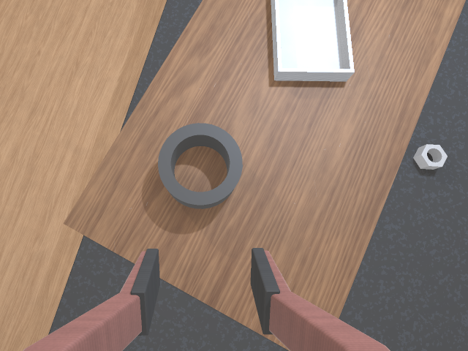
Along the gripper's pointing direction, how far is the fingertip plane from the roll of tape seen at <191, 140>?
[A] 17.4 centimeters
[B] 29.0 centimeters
[B] 29.0 centimeters
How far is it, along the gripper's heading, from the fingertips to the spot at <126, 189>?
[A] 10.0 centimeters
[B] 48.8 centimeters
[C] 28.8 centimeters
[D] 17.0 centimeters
[C] 28.8 centimeters
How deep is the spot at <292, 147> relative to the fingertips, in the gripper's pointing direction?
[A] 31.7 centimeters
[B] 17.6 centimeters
[A] 31.7 centimeters
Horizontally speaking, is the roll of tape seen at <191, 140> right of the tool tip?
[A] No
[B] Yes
[A] No
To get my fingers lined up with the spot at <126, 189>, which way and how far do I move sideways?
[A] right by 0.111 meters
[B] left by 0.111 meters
[B] left by 0.111 meters
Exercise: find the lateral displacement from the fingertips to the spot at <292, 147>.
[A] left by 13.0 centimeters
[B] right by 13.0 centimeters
[B] right by 13.0 centimeters
